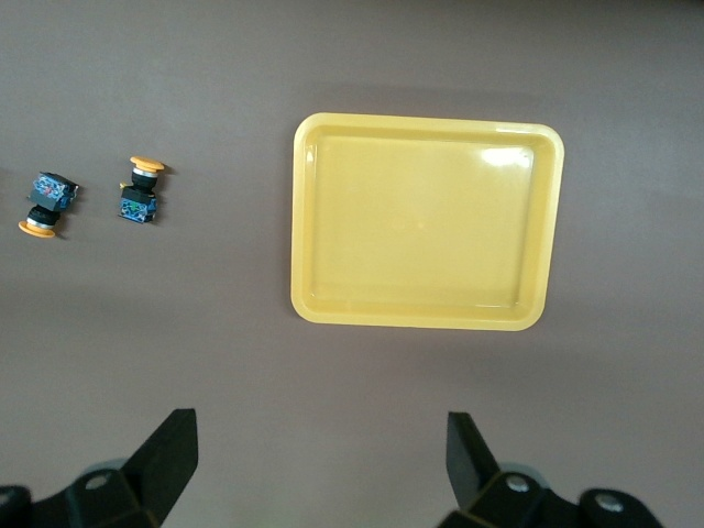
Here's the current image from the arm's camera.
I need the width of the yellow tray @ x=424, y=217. 33.1 cm
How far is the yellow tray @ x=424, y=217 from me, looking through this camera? 56.3 cm
